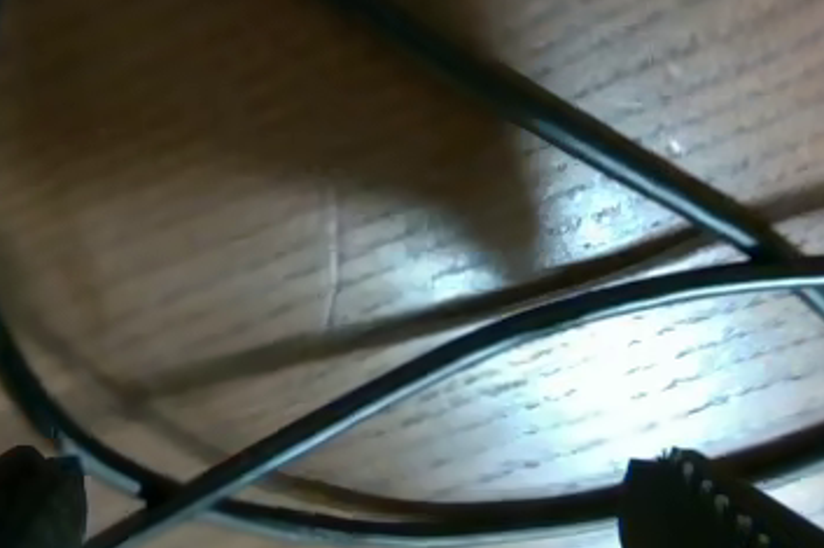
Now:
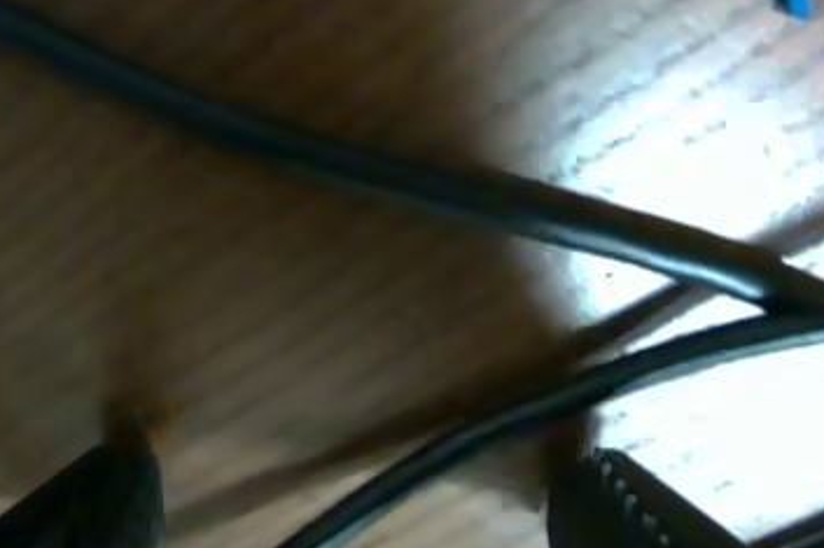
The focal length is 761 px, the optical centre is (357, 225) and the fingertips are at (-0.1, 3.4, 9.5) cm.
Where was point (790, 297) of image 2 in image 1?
[772, 252]
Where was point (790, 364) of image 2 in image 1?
[760, 314]
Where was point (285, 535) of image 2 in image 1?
[311, 406]
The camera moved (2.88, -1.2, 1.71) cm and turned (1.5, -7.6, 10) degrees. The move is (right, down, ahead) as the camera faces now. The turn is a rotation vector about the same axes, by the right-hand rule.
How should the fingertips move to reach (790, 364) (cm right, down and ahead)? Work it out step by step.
Same point in image 1: (760, 314)
Lens distortion: small
Without the rotation = (760, 314) rotated by (-1.5, 7.6, -10) degrees = (913, 256)
Shift in x = 913 - 790 = 123 px
Pixels from centre = 913 - 357 = 556 px
Depth = (focal length * move right - pixels from centre * move ahead) / shift = (761 * 2.88 - 556 * 1.71) / 123 = (2191.68 - 950.76) / 123 = 1240.92 / 123 = 10.1 cm
Right of the camera = (x - centre x) * depth / focal length = (790 - 357) * 10.1 / 761 = 5.7 cm
Down from the camera = (y - centre y) * depth / focal length = (364 - 225) * 10.1 / 761 = 1.8 cm
Offset = (right, down, depth) - fingertips = (5.7, 1.8, 10.1) - (-0.1, 3.4, 9.5) = (5.8, -1.6, 0.6) cm
Between the fingers? no
